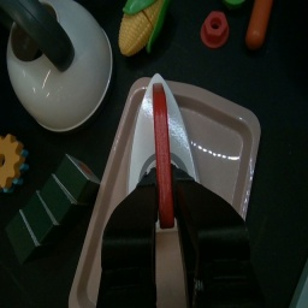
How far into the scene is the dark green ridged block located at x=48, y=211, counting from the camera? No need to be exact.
19 centimeters.
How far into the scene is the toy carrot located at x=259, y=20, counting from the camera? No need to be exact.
20 centimeters.
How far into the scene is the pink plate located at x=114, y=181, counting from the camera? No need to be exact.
21 centimeters.
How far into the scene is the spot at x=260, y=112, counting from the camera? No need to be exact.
20 centimeters.
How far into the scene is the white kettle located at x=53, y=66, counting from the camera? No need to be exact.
18 centimeters.
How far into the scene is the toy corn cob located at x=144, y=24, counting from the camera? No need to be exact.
21 centimeters.
